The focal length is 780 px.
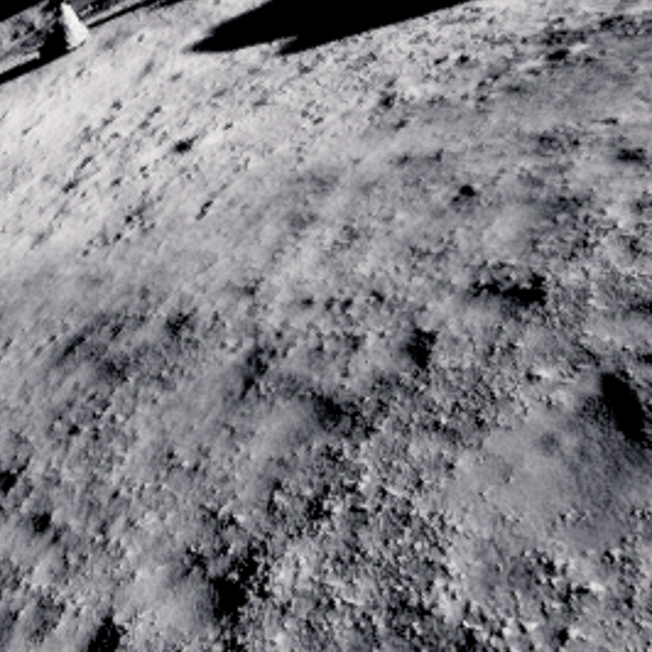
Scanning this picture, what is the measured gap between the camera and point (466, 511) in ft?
17.8

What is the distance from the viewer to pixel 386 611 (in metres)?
4.82

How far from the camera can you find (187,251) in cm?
1353

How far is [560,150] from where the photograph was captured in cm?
1141

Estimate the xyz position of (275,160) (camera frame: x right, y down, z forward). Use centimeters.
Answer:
(-115, -322, 1702)

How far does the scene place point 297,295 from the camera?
1002cm

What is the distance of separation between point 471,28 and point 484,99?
8.80 metres

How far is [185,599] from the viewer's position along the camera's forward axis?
559 centimetres

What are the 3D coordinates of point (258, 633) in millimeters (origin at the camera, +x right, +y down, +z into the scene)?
(-456, 2084, 5009)

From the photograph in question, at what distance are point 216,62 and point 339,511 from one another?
26.9 metres

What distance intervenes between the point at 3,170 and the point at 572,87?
1747 centimetres

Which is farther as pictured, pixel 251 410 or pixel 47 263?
pixel 47 263

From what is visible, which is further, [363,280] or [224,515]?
[363,280]

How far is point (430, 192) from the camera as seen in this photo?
11.8 metres

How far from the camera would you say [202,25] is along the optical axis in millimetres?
34960

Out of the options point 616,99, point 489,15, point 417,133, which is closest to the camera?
point 616,99

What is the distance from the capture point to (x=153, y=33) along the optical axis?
35609 mm

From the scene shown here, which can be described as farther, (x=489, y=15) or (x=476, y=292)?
(x=489, y=15)

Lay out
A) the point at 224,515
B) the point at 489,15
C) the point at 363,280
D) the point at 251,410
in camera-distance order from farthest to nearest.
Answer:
1. the point at 489,15
2. the point at 363,280
3. the point at 251,410
4. the point at 224,515

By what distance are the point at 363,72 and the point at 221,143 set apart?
479 cm

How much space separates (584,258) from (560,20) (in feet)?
45.4

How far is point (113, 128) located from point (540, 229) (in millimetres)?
19338

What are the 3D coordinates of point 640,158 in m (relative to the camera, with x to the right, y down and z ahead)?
(3.49, -1.77, 10.03)
